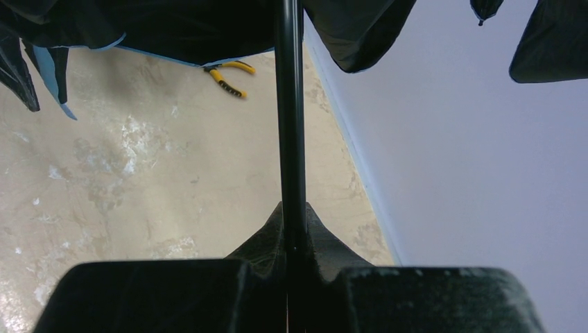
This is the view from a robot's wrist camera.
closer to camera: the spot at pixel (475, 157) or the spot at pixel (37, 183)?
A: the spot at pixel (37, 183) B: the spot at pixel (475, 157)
A
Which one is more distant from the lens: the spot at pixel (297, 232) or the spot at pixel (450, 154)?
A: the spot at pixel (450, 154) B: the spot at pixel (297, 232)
A
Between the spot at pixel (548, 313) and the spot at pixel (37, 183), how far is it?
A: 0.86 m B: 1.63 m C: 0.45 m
A
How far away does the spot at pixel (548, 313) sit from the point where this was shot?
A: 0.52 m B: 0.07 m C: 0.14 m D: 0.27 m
A
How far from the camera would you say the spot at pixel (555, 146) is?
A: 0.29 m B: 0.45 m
B
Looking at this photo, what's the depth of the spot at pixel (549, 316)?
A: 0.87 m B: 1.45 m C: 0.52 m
C
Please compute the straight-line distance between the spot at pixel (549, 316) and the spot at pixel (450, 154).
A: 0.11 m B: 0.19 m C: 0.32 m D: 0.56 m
C
